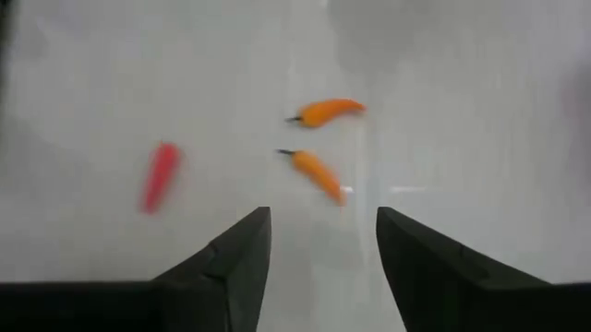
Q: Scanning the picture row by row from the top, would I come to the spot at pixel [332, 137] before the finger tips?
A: Yes.
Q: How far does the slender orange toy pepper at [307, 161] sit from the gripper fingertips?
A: The fingertips are 13.0 cm from the slender orange toy pepper at [307, 161].
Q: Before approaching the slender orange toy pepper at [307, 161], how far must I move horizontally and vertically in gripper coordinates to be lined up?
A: To center the slender orange toy pepper at [307, 161] on the tool axis, the gripper moves 0.4 cm left and 2.3 cm down.
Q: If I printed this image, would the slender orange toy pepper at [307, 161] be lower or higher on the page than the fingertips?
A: The slender orange toy pepper at [307, 161] is higher in the image.
